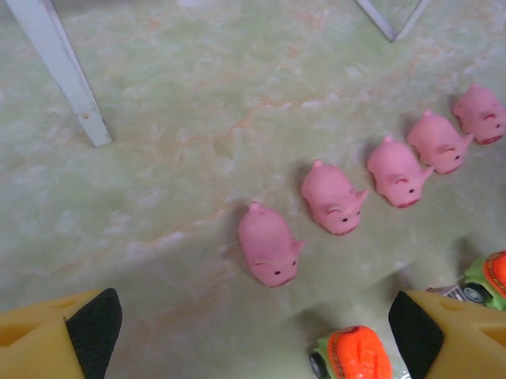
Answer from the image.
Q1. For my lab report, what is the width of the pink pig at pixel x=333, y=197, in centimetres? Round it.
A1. 4 cm

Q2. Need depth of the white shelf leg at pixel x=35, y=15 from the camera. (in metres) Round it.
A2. 0.12 m

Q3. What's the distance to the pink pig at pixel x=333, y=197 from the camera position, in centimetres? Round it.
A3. 19 cm

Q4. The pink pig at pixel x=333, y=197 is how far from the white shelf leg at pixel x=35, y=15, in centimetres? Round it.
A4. 17 cm

